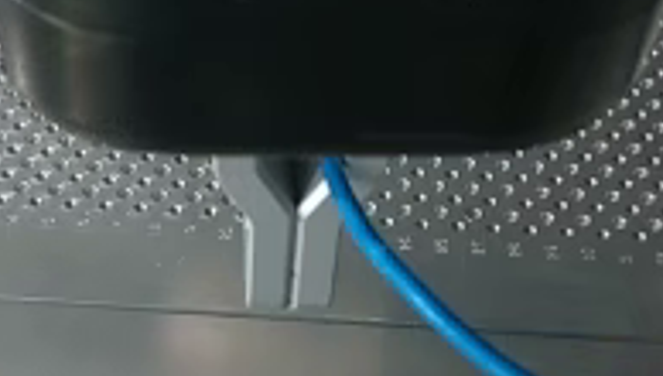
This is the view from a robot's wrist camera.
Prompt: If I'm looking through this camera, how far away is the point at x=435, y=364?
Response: 0.530 m

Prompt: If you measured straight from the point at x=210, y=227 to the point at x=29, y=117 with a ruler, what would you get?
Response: 0.141 m

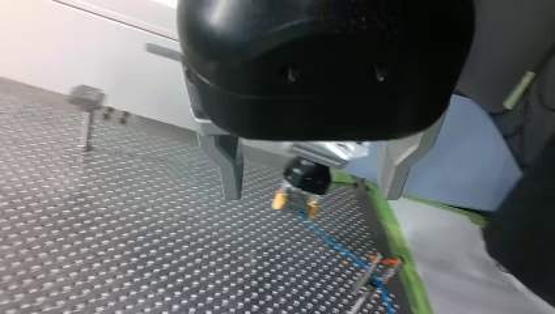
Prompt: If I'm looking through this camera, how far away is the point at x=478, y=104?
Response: 1.292 m

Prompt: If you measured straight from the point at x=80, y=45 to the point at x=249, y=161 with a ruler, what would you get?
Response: 0.441 m

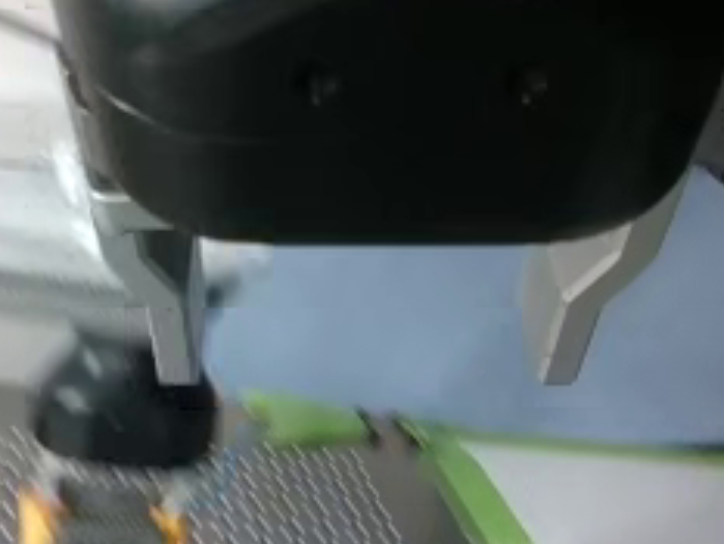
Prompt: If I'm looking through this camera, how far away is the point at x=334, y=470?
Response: 0.607 m

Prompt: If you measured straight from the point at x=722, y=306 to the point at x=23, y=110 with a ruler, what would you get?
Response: 0.781 m

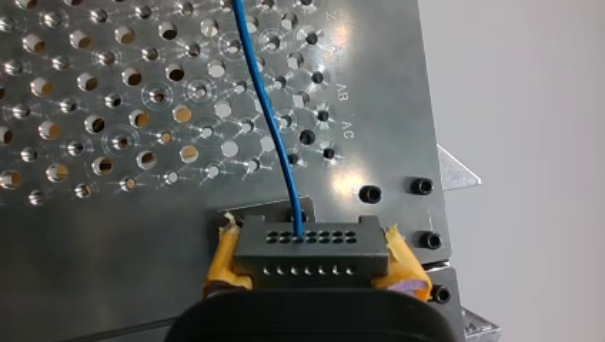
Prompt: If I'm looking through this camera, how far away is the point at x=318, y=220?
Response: 0.227 m

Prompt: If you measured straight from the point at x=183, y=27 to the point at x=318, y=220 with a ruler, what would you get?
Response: 0.118 m

